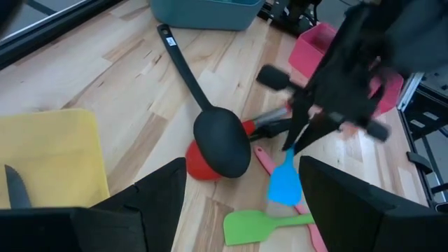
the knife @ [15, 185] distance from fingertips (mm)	252
